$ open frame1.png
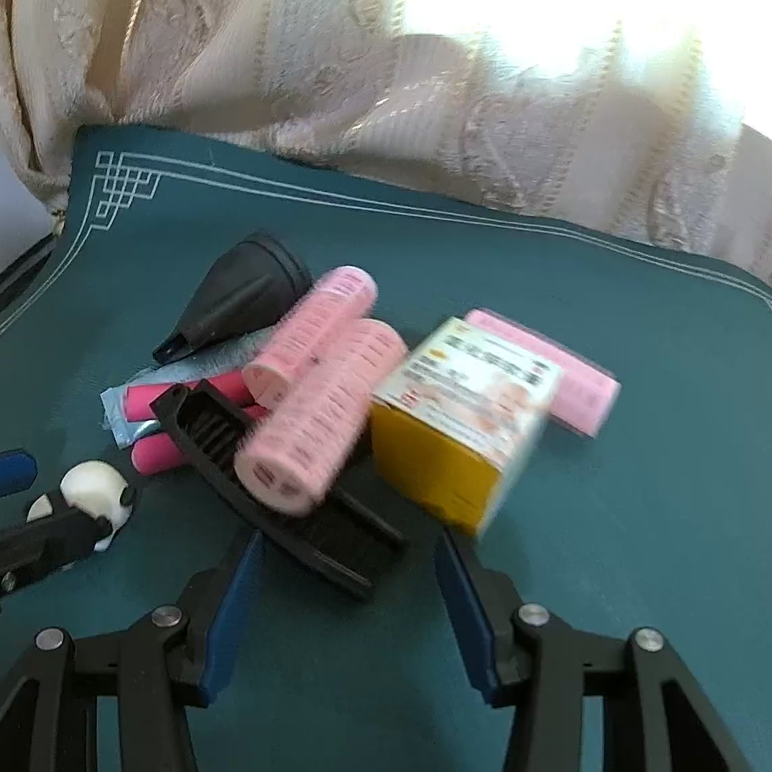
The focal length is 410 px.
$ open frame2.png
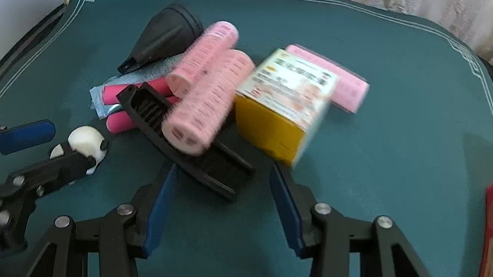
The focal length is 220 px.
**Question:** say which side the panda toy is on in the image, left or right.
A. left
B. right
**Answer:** A. left

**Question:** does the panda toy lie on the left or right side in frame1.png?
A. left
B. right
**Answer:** A. left

